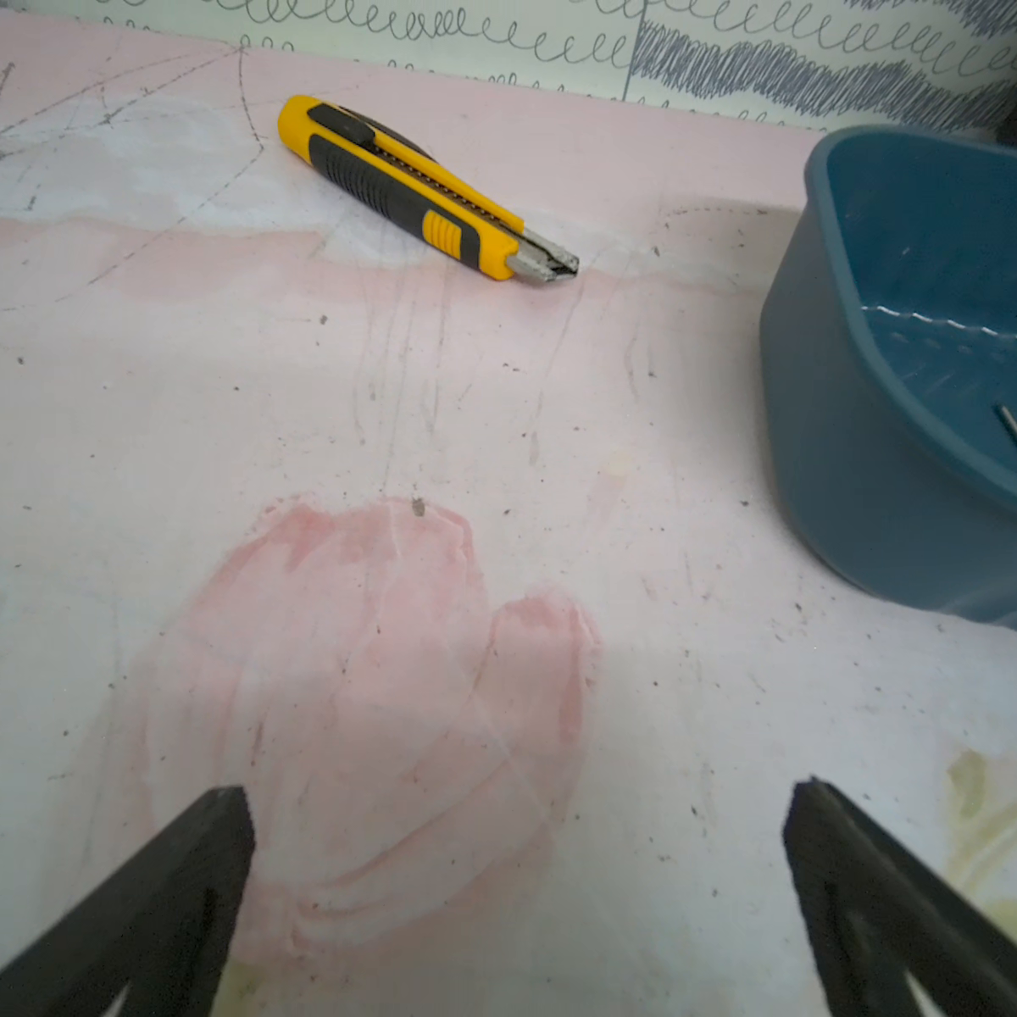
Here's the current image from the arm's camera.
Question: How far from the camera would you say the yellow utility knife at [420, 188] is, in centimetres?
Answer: 23.3 cm.

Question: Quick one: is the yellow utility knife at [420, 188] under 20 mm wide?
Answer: Nope.

